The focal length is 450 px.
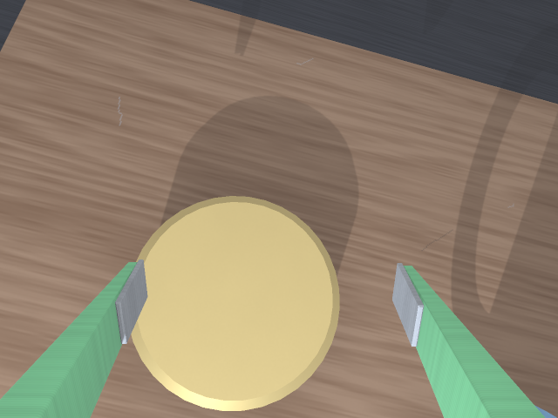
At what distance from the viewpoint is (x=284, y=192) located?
22.9cm

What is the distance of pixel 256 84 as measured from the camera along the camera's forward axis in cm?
24.5

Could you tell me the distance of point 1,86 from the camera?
22.5 cm

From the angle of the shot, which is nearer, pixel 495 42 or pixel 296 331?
pixel 296 331

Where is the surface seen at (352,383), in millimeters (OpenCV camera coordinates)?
(34, 80, 206)

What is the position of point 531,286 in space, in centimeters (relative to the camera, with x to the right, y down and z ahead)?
(13.1, 4.0, 23.2)

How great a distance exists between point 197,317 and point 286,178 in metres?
0.09

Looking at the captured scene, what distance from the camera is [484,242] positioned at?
0.774 ft

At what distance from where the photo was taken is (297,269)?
0.598 ft

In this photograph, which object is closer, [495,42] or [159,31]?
[159,31]

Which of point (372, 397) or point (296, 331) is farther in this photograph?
point (372, 397)

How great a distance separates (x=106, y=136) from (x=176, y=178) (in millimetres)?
41

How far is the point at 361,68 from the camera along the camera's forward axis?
0.26m

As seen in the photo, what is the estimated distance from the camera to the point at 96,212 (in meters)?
0.21

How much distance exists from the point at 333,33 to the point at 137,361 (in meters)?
0.20

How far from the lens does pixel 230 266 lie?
0.587 feet

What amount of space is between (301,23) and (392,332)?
0.585ft
